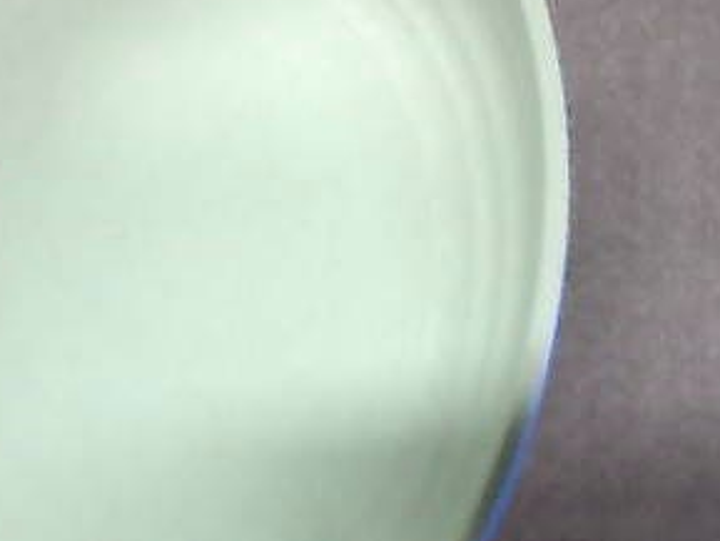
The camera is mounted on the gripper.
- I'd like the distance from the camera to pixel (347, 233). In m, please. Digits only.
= 0.206
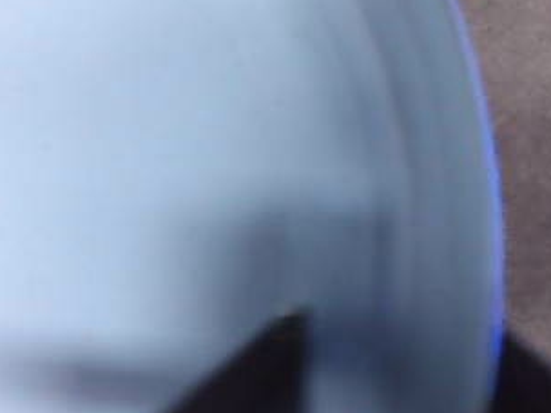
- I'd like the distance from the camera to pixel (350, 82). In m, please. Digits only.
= 0.143
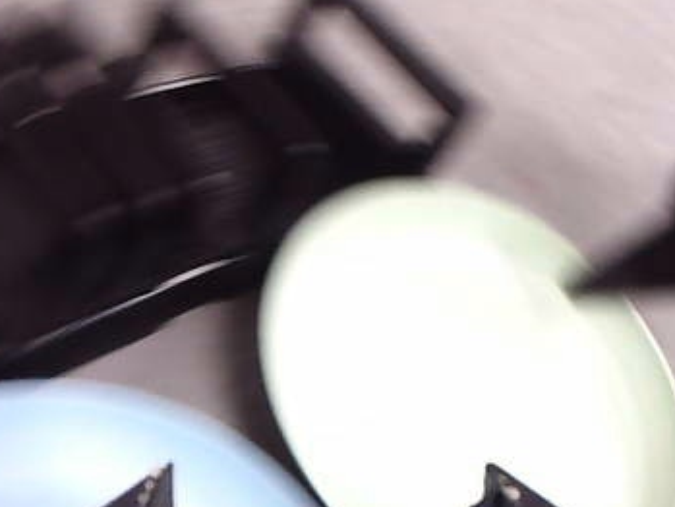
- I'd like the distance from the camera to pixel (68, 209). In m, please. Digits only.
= 0.292
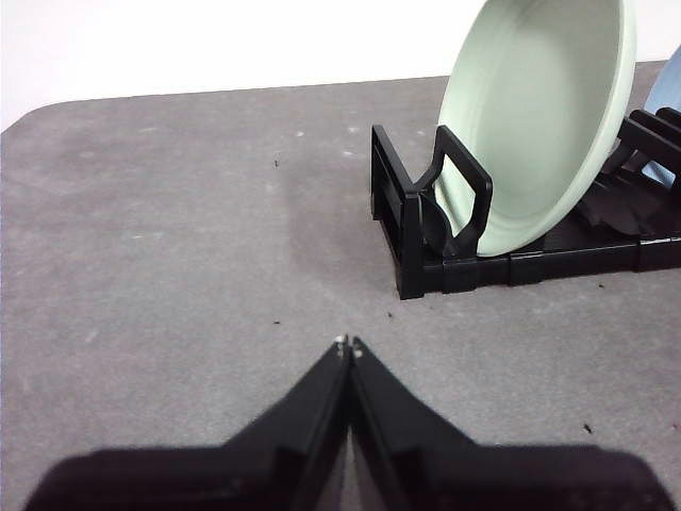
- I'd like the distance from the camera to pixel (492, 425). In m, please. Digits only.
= 0.244
